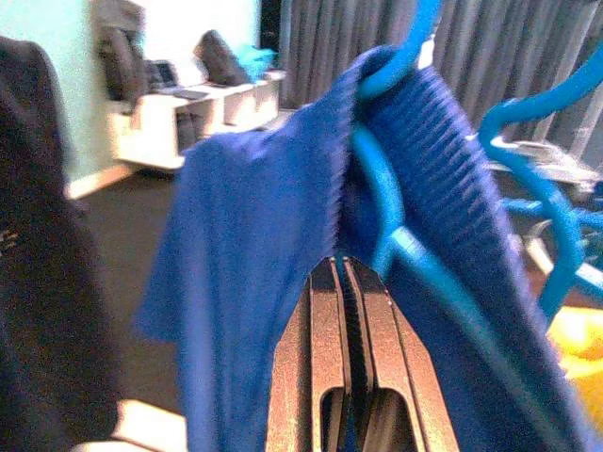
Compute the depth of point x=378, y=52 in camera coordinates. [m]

~0.119 metres.

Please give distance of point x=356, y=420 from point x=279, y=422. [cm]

~1.6 centimetres.

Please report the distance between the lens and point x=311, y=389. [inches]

~2.5 inches.

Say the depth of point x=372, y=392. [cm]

~6.8 centimetres.

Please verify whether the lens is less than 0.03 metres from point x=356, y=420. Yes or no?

No.

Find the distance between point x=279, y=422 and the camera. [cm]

~6.6 centimetres.

